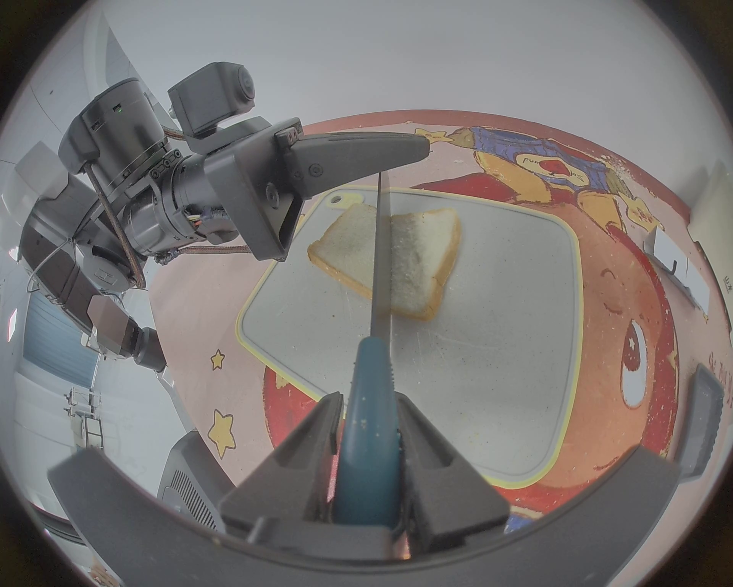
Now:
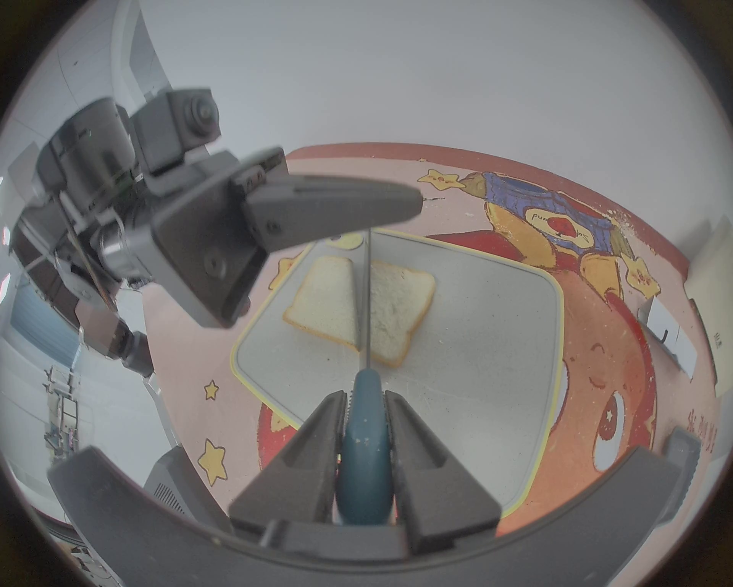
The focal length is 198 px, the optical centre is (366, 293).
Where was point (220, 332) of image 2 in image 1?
[224, 306]
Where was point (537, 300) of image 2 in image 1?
[537, 231]
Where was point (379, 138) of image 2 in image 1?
[364, 110]
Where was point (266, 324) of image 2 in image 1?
[267, 285]
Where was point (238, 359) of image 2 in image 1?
[241, 324]
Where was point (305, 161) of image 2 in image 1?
hidden
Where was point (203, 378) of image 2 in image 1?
[210, 350]
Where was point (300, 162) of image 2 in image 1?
hidden
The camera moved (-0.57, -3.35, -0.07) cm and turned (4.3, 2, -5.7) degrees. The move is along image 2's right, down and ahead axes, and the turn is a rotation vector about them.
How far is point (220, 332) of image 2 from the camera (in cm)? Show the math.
Same point in image 1: (224, 306)
Lens distortion: too large to triangulate
Estimated depth: about 18.6 cm
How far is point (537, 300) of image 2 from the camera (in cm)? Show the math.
Same point in image 1: (537, 231)
Lens distortion: too large to triangulate
Estimated depth: about 13.6 cm
